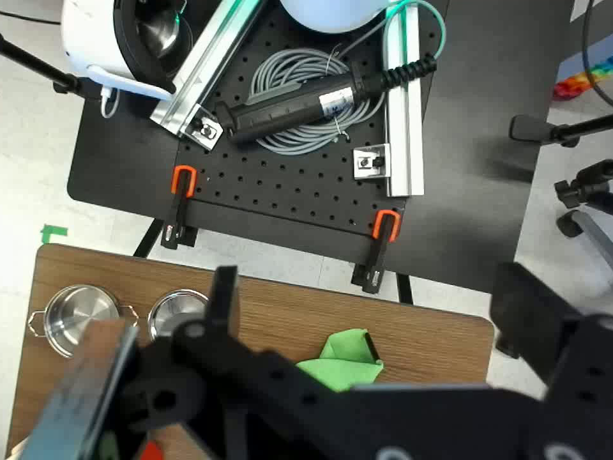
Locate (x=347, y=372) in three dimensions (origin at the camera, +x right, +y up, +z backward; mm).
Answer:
(52, -179, -593)

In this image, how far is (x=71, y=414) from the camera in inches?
3.30

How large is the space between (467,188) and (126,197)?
46.6cm

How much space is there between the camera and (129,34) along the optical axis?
20.60 inches

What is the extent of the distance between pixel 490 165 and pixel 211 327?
0.595 m

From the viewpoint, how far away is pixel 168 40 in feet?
2.040

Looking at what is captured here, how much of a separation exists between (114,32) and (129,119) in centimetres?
14.8

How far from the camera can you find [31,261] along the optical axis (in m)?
1.428

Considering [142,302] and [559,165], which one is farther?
[559,165]

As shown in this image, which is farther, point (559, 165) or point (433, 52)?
point (559, 165)

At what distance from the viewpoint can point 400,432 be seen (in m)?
0.076

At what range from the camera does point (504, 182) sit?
2.085 feet

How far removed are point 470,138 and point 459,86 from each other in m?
0.071

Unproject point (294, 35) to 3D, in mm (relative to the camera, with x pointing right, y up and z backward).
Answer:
(-16, 262, -632)

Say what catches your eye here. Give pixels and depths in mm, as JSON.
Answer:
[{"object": "cloth", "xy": [344, 367], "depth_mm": 596}, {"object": "black bench", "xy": [276, 191], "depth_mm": 638}]

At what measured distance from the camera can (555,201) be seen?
1.389 m

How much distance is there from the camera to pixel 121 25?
510 millimetres
